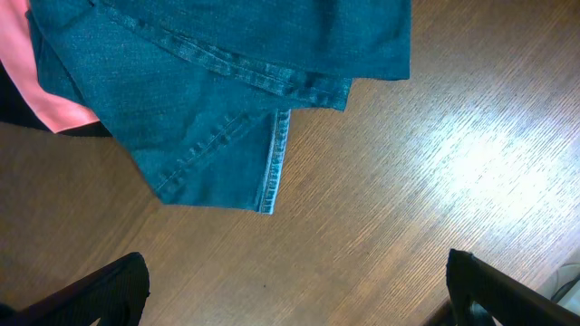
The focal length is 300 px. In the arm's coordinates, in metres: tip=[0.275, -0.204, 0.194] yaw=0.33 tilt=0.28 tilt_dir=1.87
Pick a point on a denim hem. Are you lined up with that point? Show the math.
Denim hem: at (273, 176)
Where the gripper would land: (286, 167)
Offset right in the image ≈ -0.013 m
Offset up in the image ≈ -0.007 m
Image right, in the arm's axes = (cos(yaw), sin(yaw)) = (cos(0.33), sin(0.33)) = (0.946, 0.324)
Image up, in the arm's axes = (-sin(yaw), cos(yaw)) = (-0.324, 0.946)
Move = offset right × image right + offset up × image up = -0.013 × (0.946, 0.324) + (-0.007) × (-0.324, 0.946) = (-0.010, -0.011) m
Target = tip + move = (0.275, -0.204) + (-0.010, -0.011) = (0.265, -0.215) m
Length of the move = √((-0.010)² + (-0.011)²) = 0.015 m
Lined up (within 0.02 m)? 0.015 < 0.02, so yes
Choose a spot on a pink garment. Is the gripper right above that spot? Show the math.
Pink garment: at (59, 112)
Where the gripper would land: (286, 167)
Offset right in the image ≈ -0.184 m
Offset up in the image ≈ 0.053 m
Image right, in the arm's axes = (cos(yaw), sin(yaw)) = (cos(0.33), sin(0.33)) = (0.946, 0.324)
Image up, in the arm's axes = (-sin(yaw), cos(yaw)) = (-0.324, 0.946)
Move = offset right × image right + offset up × image up = -0.184 × (0.946, 0.324) + 0.053 × (-0.324, 0.946) = (-0.191, -0.009) m
Target = tip + move = (0.275, -0.204) + (-0.191, -0.009) = (0.084, -0.213) m
Length of the move = √((-0.191)² + (-0.009)²) = 0.191 m
Lined up (within 0.02 m)? 0.191 ≥ 0.02, so no
